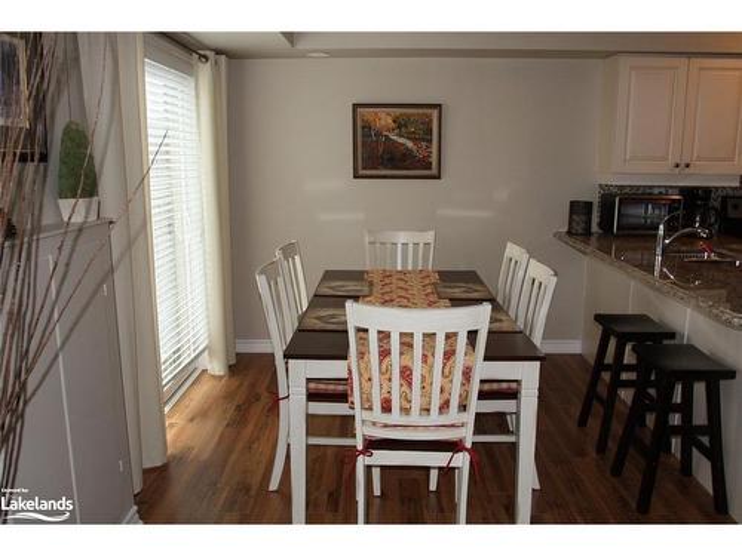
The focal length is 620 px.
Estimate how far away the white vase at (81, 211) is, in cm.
222.3
